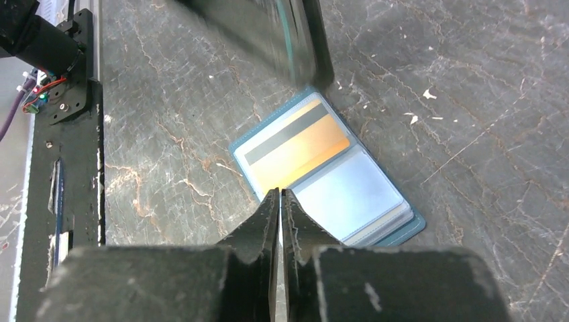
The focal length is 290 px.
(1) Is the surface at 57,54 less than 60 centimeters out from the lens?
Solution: Yes
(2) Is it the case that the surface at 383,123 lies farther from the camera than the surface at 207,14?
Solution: Yes
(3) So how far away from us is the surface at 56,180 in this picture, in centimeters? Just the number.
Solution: 36.0
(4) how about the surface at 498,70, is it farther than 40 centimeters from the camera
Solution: No
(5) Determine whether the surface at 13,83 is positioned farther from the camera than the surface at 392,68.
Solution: Yes
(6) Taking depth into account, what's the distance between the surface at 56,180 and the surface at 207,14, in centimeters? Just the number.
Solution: 34.5
